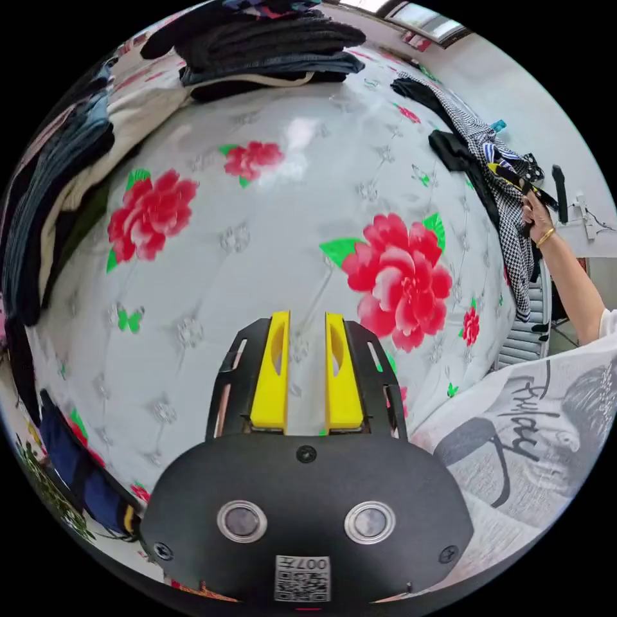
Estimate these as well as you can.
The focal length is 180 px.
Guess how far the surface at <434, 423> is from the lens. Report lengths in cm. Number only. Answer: 24.8
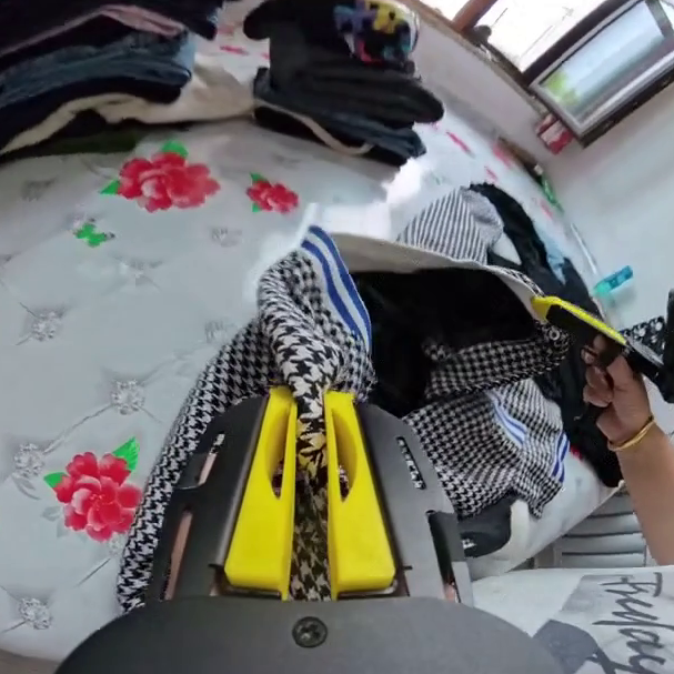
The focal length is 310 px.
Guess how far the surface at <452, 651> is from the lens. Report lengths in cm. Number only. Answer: 3.5
